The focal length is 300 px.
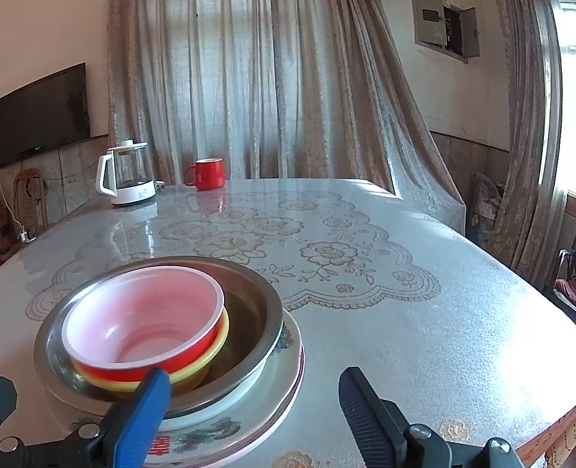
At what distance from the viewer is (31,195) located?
173.4 centimetres

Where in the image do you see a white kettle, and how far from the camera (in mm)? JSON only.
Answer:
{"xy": [126, 173], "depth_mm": 732}

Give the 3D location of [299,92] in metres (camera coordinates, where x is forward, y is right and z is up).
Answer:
(1.881, 0.102, 0.962)

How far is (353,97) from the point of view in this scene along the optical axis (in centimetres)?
181.8

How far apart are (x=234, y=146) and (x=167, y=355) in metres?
1.930

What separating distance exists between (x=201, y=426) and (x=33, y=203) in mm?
2555

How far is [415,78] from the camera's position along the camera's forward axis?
2.084 meters

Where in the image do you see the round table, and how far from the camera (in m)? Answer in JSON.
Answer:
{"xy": [431, 339], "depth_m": 0.269}

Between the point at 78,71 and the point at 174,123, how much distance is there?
0.913 metres

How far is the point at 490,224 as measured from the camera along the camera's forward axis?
2173 millimetres

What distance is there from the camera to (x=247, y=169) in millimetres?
2040

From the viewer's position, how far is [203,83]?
5.795ft

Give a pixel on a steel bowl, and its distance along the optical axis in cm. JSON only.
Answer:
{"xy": [256, 310], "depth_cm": 20.7}

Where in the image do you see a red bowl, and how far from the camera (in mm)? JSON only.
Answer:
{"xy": [143, 315], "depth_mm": 218}

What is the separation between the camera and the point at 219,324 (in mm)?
173

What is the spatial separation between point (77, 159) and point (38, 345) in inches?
90.07

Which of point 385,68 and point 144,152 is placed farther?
point 385,68

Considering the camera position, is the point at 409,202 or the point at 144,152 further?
the point at 409,202

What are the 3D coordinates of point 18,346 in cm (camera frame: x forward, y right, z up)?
(21.4, -29.8, -11.0)

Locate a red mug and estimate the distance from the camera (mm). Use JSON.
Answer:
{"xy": [207, 174], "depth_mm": 845}

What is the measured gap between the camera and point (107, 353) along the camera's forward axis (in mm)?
178
